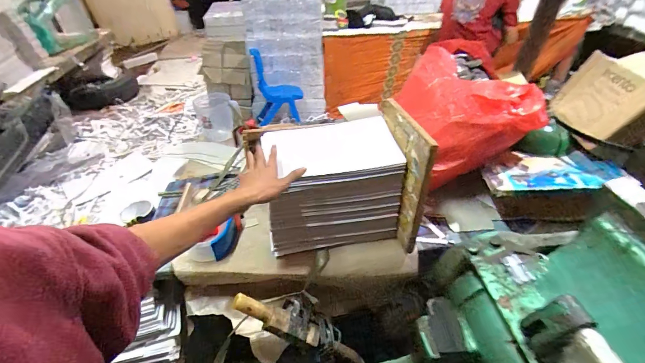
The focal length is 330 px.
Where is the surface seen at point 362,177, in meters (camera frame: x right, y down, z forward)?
(0.086, -0.009, 0.697)

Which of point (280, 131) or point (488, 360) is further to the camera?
point (280, 131)

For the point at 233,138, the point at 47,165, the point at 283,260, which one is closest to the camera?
the point at 283,260

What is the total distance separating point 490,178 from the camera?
0.80m

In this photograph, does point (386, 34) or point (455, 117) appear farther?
point (386, 34)

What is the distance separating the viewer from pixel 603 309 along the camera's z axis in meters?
0.48

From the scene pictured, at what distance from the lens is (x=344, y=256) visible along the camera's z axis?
764mm

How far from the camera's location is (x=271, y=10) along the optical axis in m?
1.98

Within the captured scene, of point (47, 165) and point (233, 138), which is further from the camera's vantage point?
point (47, 165)

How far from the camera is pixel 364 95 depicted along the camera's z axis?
106.45 inches

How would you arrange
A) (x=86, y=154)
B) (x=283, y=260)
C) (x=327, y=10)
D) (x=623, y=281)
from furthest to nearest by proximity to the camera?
(x=327, y=10) > (x=86, y=154) > (x=283, y=260) > (x=623, y=281)

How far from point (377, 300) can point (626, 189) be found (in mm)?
635

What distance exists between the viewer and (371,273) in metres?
0.77

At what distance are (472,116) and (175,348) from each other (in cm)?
90.2

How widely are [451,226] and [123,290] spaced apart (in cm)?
72.9

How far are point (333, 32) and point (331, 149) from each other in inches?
65.23

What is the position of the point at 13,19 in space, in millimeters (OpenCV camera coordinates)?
(-1718, -901, 1814)

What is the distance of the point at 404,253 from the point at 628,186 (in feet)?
1.35

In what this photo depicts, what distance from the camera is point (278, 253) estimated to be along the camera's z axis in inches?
30.17

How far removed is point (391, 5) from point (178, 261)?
2.57 m

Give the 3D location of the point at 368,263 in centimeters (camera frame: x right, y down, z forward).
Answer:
(10.7, 19.3, 76.3)

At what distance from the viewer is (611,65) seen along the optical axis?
81.0 cm

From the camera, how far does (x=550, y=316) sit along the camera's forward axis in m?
0.40
